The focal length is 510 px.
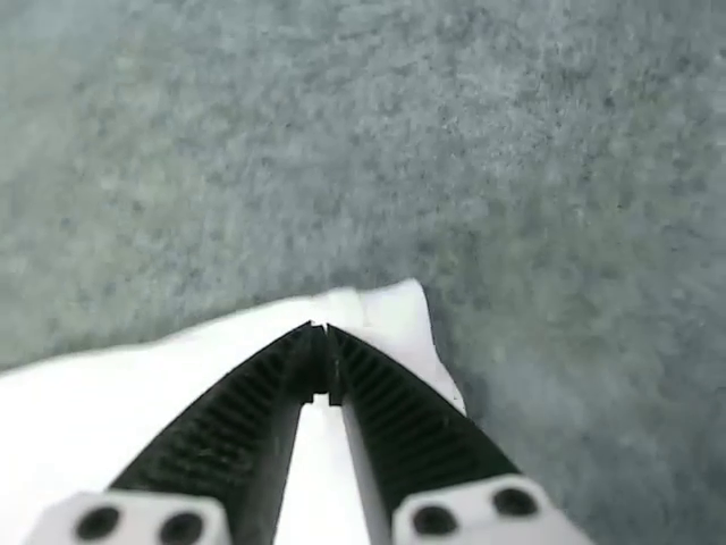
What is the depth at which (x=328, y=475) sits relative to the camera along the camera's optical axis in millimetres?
139

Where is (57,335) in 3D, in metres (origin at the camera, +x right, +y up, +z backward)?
(-0.087, -0.020, -0.150)

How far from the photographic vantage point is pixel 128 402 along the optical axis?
148 mm

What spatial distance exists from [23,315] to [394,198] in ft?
0.369

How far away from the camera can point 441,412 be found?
0.326 ft

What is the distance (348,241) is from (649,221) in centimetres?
7.8

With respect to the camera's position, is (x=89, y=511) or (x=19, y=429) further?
(x=19, y=429)

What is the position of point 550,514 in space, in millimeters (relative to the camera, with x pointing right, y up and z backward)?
(27, -35, -73)

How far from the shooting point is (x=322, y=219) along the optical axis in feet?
0.461

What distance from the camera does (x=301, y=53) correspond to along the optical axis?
137 millimetres

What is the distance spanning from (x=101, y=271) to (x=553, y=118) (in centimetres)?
13.0

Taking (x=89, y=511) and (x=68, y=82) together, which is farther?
(x=68, y=82)

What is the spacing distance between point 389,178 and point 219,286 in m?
0.056

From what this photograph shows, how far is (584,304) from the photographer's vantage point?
137 millimetres

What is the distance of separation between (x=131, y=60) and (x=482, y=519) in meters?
0.139

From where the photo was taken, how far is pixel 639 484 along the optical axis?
13.9cm

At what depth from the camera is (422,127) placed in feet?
0.447

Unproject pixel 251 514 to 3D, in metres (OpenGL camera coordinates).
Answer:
(-0.016, -0.039, -0.081)

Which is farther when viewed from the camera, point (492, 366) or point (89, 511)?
point (492, 366)

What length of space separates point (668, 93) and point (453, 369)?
9.0 cm

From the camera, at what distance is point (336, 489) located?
0.139 m
